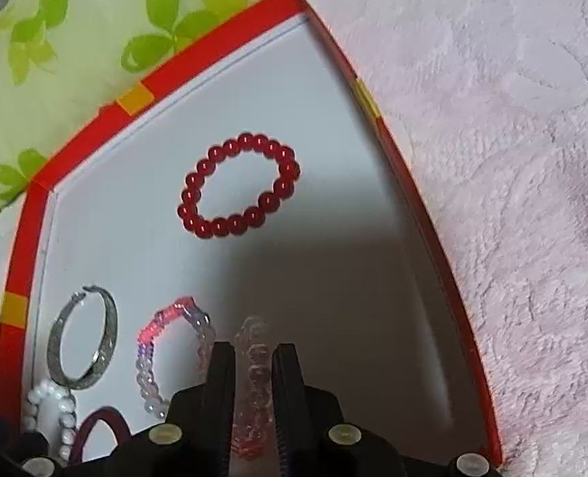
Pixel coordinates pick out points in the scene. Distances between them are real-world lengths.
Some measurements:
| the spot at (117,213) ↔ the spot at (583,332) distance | 25.6 centimetres |
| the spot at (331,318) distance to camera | 15.4 centimetres |
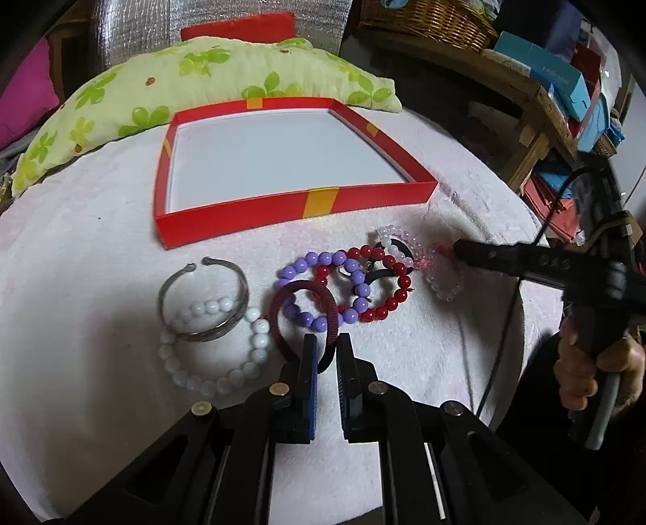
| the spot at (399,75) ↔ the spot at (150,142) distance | 109.7 centimetres |
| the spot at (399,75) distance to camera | 81.5 centimetres |
